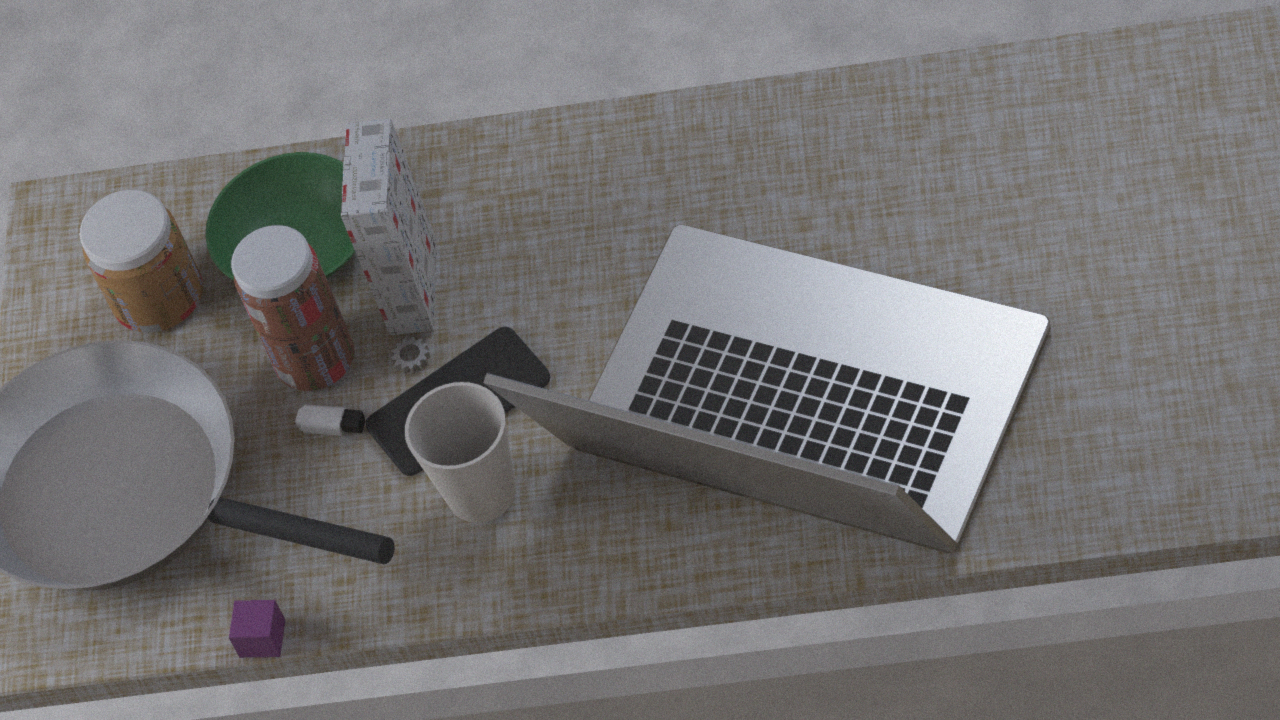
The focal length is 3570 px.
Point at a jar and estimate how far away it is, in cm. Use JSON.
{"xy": [292, 308], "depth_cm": 289.0}
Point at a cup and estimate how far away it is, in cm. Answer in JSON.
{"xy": [464, 449], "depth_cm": 290.2}
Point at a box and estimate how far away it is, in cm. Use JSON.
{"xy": [389, 226], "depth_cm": 288.0}
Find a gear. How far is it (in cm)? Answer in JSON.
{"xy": [414, 363], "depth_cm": 298.0}
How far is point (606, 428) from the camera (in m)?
2.744
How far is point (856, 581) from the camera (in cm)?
280.2
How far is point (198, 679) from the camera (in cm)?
287.3
